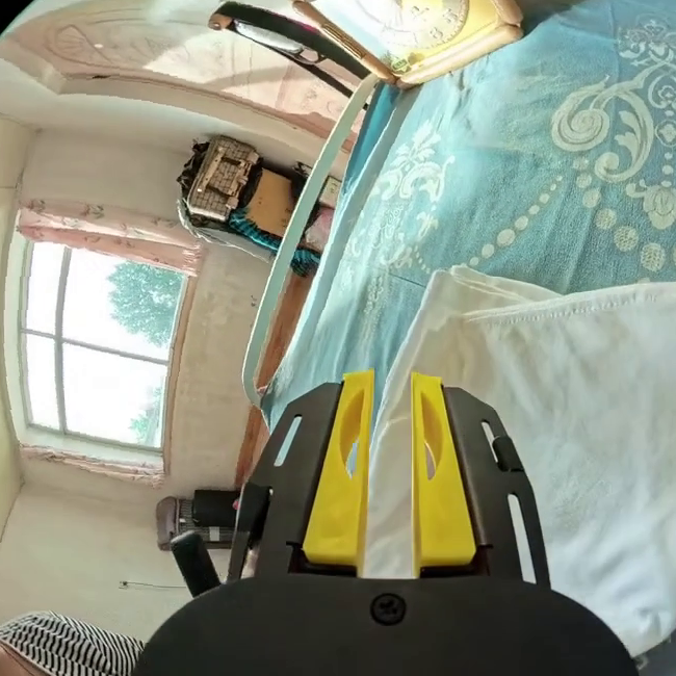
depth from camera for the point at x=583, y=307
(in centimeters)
Around 13.0 centimeters.
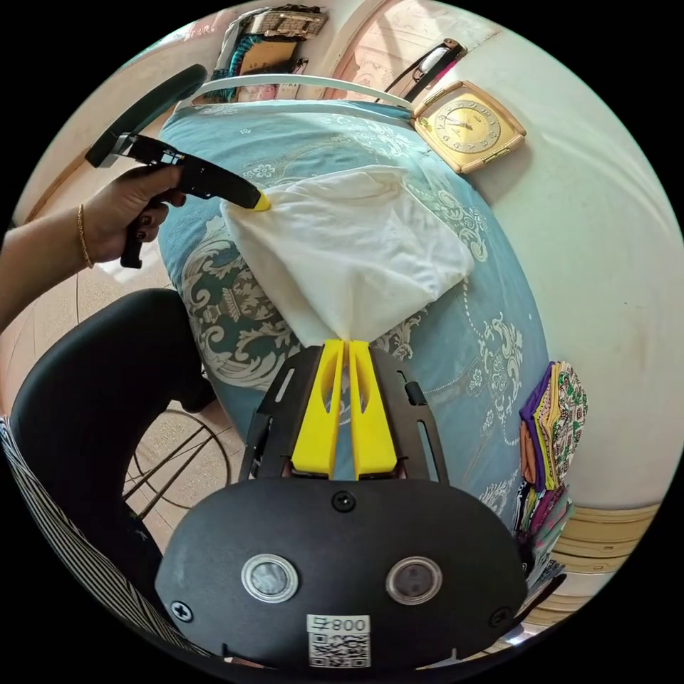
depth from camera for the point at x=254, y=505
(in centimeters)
Around 4.1 centimeters.
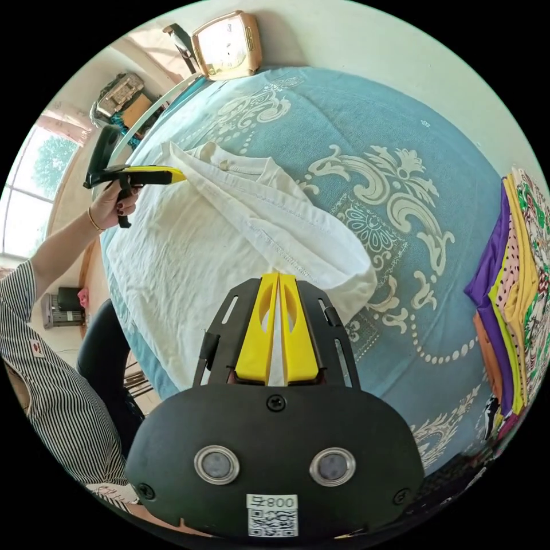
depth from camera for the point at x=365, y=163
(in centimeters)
Around 17.2 centimeters.
